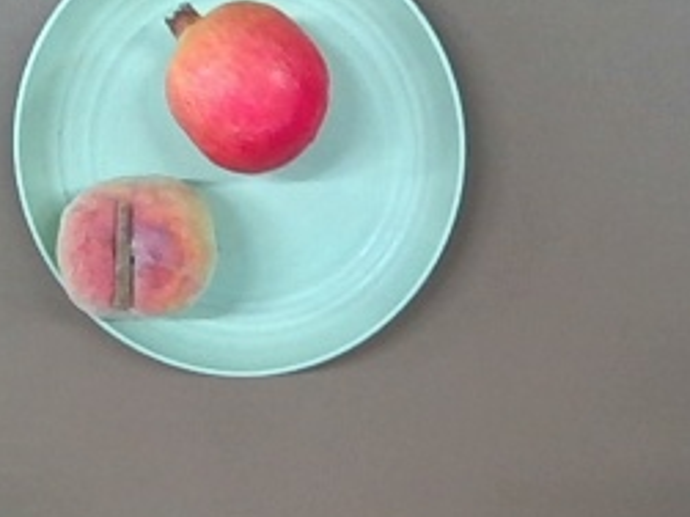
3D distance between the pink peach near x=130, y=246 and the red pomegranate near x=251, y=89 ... 9.2 cm
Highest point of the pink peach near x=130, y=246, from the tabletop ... 6.7 cm
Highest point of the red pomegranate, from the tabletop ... 6.4 cm
